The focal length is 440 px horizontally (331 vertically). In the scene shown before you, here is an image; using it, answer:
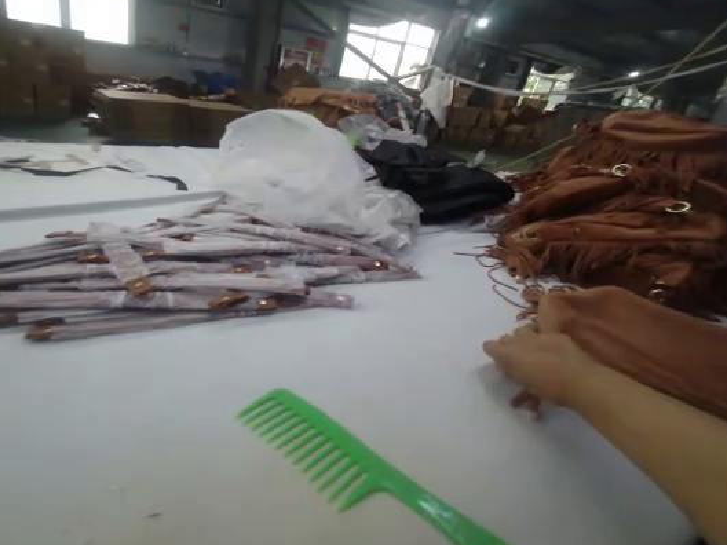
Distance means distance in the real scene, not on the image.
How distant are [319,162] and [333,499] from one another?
0.61 metres

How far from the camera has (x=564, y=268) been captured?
2.847 feet

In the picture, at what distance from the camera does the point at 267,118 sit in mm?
718

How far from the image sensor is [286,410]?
1.430ft

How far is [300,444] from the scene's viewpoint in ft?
1.32

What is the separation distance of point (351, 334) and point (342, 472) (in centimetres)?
23.0

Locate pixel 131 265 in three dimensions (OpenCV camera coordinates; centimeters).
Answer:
(-30.8, -1.3, 56.5)

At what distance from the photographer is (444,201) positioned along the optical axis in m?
1.09

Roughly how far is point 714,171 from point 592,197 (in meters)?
0.21

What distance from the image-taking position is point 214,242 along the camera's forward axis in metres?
0.68

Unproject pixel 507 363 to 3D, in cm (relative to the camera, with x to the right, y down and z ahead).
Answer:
(14.6, 12.0, 48.4)

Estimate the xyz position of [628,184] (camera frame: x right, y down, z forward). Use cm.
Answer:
(52.4, -23.6, 87.9)

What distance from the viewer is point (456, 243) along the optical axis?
976mm

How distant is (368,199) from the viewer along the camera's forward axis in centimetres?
82.9

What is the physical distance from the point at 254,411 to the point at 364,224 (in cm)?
49.9

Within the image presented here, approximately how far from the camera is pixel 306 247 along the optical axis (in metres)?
0.74
